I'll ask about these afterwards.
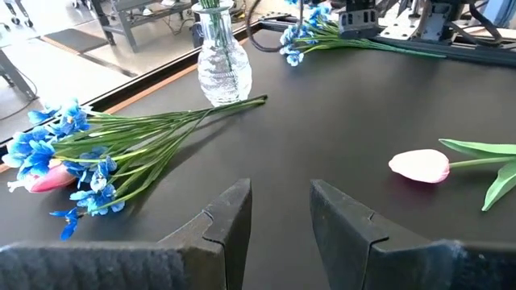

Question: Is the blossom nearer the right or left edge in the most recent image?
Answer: left

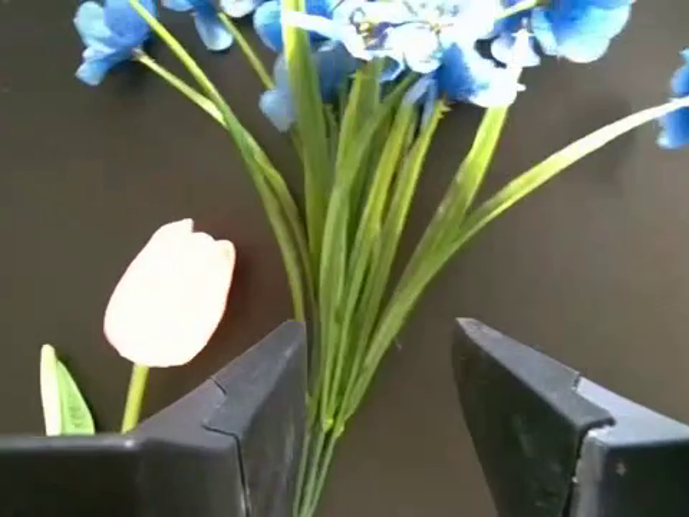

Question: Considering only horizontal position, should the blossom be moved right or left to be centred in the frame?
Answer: right

